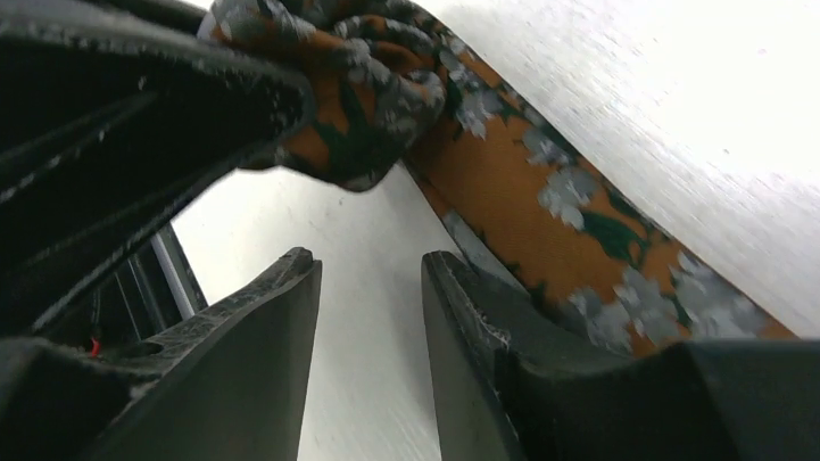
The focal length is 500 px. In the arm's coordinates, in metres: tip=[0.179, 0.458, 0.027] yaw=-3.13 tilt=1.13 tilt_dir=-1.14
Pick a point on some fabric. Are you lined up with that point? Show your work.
Fabric: pixel (417, 105)
Where the gripper would land if lowered straight down: (369, 259)
Error right in the image ≈ 0.027 m
Error up in the image ≈ 0.040 m
Image right, in the arm's axes = (cos(yaw), sin(yaw)) = (cos(-3.13), sin(-3.13)) = (-1.000, -0.012)
Image up, in the arm's axes = (-sin(yaw), cos(yaw)) = (0.012, -1.000)
Move = error right × image right + error up × image up = 0.027 × (-1.000, -0.012) + 0.040 × (0.012, -1.000) = (-0.027, -0.040) m
Goal = tip + move = (0.179, 0.458) + (-0.027, -0.040) = (0.152, 0.418) m
Length of the move = √((-0.027)² + (-0.040)²) = 0.048 m
Lined up (within 0.02 m)? 0.048 ≥ 0.02, so no
